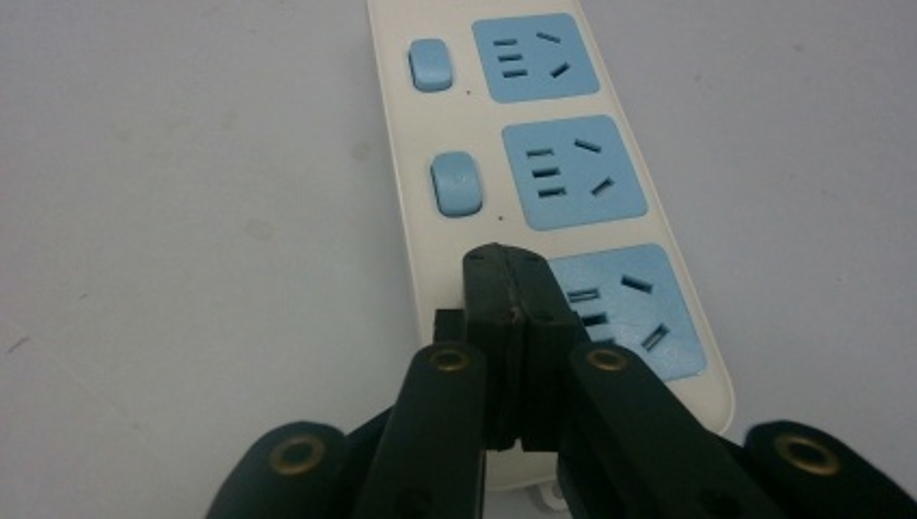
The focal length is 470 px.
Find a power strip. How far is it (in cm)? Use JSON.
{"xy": [520, 167], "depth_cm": 12.8}
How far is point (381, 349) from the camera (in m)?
0.136
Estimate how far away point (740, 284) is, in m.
0.152
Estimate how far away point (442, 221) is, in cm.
12.1
